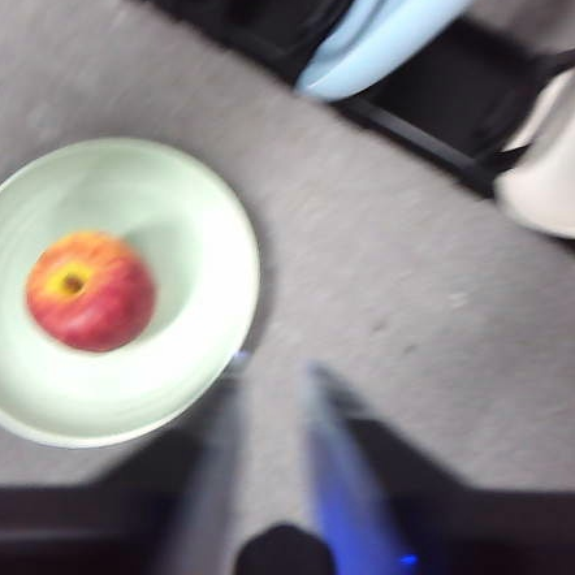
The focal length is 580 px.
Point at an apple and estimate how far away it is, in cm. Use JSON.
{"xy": [91, 292], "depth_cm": 32.9}
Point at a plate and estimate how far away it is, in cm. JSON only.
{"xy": [194, 230], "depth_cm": 40.7}
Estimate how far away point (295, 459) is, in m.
0.365
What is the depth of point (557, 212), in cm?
32.7
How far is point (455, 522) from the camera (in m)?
0.055
